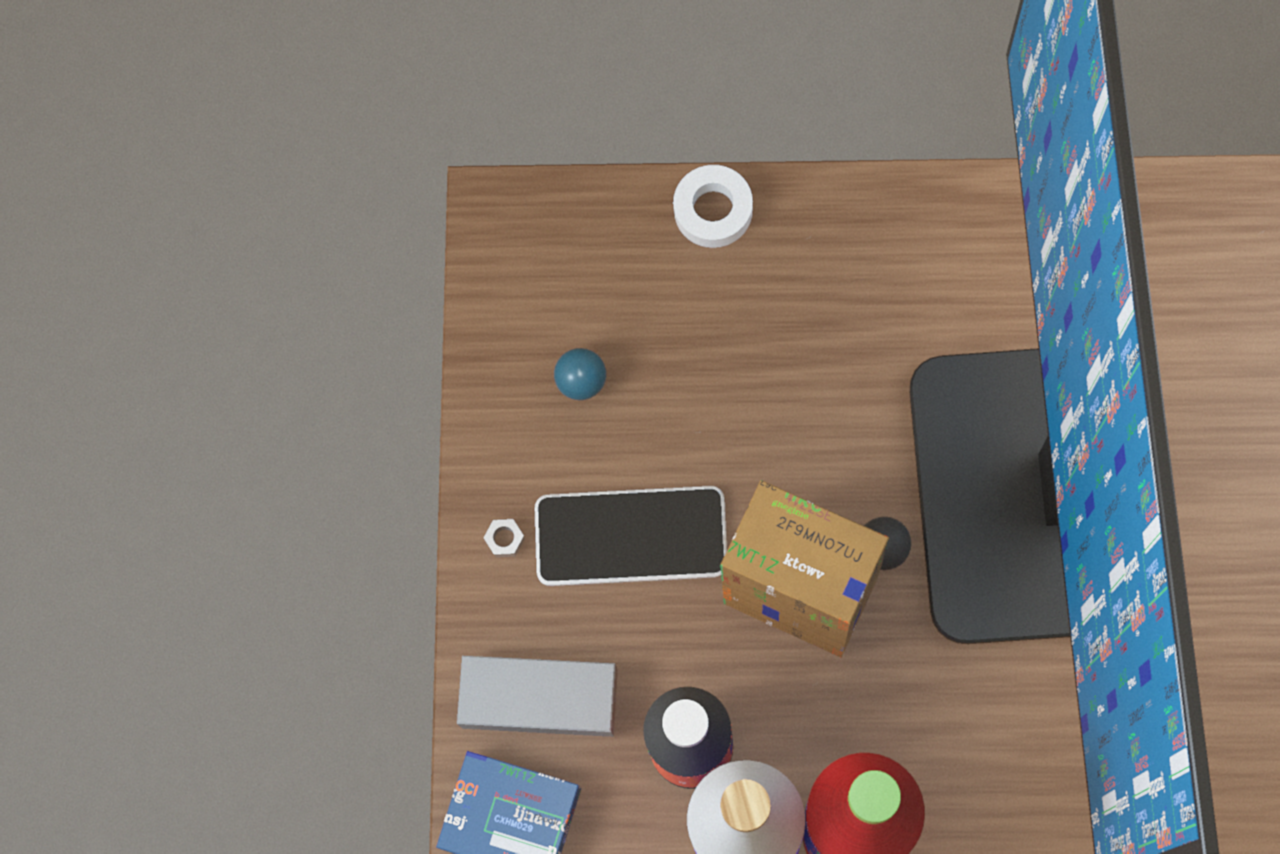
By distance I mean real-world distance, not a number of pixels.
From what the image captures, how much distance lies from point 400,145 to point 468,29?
16.6 centimetres

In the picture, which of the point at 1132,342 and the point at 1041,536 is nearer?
the point at 1132,342

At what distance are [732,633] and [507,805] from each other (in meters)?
0.209

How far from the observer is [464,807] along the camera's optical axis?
1.632 m

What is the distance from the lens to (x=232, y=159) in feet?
8.848

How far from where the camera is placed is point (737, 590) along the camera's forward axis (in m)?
1.602

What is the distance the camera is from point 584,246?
69.39 inches

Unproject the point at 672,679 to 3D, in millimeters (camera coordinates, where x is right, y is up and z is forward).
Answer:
(24, -187, 1677)

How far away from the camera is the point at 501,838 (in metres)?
1.625

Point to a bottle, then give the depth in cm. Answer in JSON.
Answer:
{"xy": [863, 808], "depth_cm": 135.0}

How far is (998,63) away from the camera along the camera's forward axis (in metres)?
2.678

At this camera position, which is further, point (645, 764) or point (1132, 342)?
point (645, 764)

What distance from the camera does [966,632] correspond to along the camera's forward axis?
1.664 metres

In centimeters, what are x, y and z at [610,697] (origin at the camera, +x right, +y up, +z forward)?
(-2.1, -19.6, 164.2)

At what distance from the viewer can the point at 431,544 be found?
257.0 centimetres

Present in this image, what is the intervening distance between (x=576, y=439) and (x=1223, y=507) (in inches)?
19.14

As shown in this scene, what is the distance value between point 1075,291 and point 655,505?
1.368 ft

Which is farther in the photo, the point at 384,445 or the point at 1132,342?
the point at 384,445
